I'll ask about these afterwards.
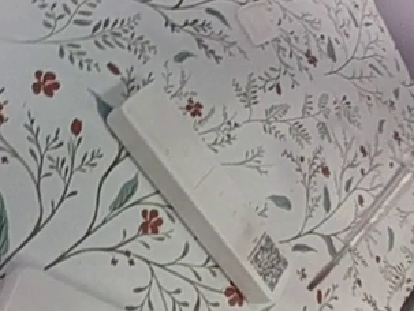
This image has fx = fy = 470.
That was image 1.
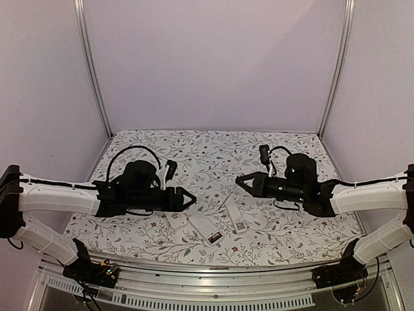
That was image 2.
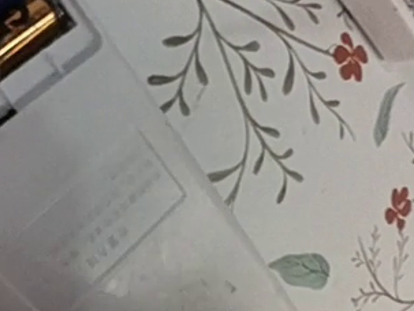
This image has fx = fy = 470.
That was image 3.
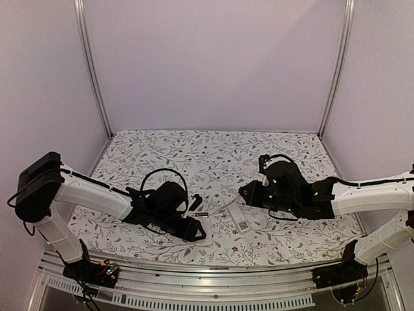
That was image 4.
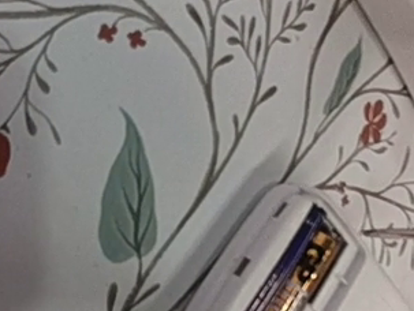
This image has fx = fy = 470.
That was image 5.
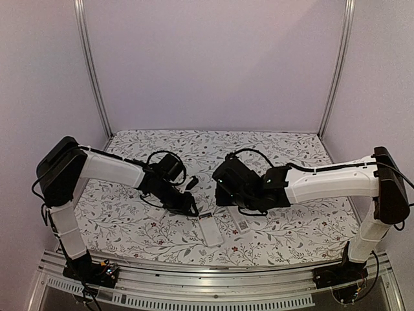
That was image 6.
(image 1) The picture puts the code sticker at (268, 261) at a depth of 277 millimeters.
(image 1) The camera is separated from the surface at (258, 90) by 362 millimeters.
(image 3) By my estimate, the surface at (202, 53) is 120 millimeters from the camera.
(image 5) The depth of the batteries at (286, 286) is 110 millimeters.
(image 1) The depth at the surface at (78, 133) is 244 millimeters.
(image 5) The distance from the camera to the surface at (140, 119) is 96 millimeters.
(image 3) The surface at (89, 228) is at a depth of 84 millimeters.
